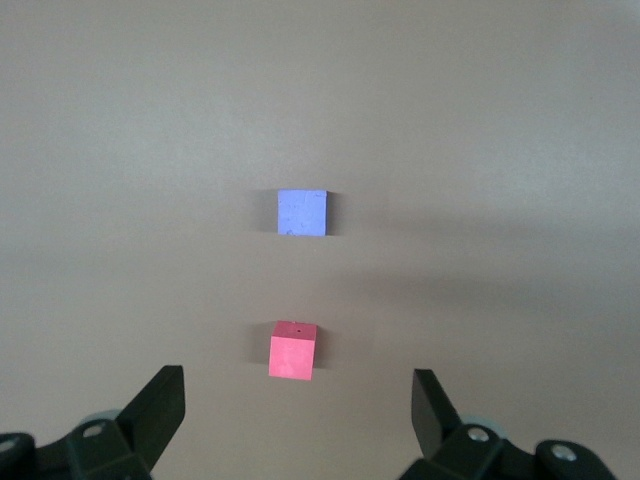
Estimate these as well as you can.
<question>Work out how far the spot at pixel (357,407) is from the camera's viewpoint. (in centimeters) Return JSON.</question>
<answer>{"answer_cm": 60.6}</answer>
<question>Depth to the spot at pixel (222,383), please. (in centimeters) Return JSON.</question>
<answer>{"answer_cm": 60.6}</answer>
<question>What is the direct line distance between the spot at pixel (222,383) and the spot at pixel (567,316) (centimeters)? Return JSON.</question>
<answer>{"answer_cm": 53.5}</answer>
<question>Tell me the distance from the camera to the spot at pixel (102,40). (in centimeters) Return JSON.</question>
<answer>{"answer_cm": 52.8}</answer>
<question>Is the separation between the spot at pixel (567,316) and the camera under 30 cm? Return JSON.</question>
<answer>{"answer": false}</answer>
<question>distance from camera to the spot at pixel (130,164) (centimeters)? Return JSON.</question>
<answer>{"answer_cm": 55.4}</answer>
<question>Depth reading at the spot at pixel (73,148) (centimeters)? Return JSON.</question>
<answer>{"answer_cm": 55.2}</answer>
<question>distance between the spot at pixel (102,40) and the spot at pixel (73,148) (centimeters)? Return JSON.</question>
<answer>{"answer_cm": 15.5}</answer>
